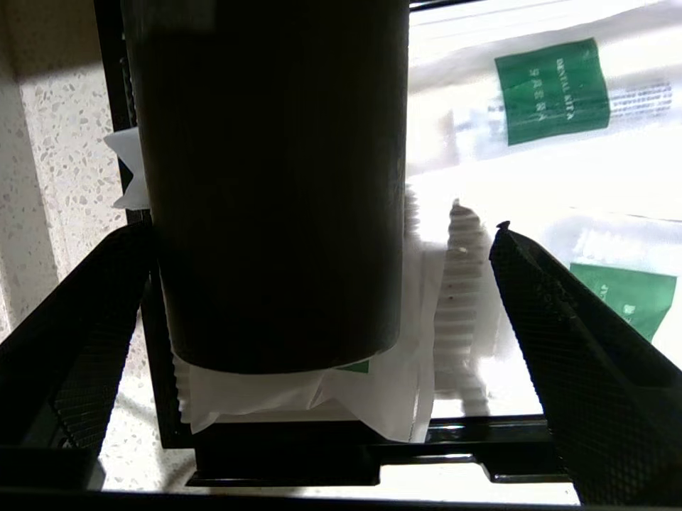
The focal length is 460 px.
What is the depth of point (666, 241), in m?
0.146
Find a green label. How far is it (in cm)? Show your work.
Location: (550, 77)
Edge pixels: (545, 48), (560, 134)
Size in pixels = √((560 - 545)² + (134 - 48)²) = 87 px
Real size ≈ 2.9 cm
Depth = focal length · real size / size in pixels = 460 · 2.9 / 87 = 15.3 cm
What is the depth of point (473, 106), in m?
0.155
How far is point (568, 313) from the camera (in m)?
0.102
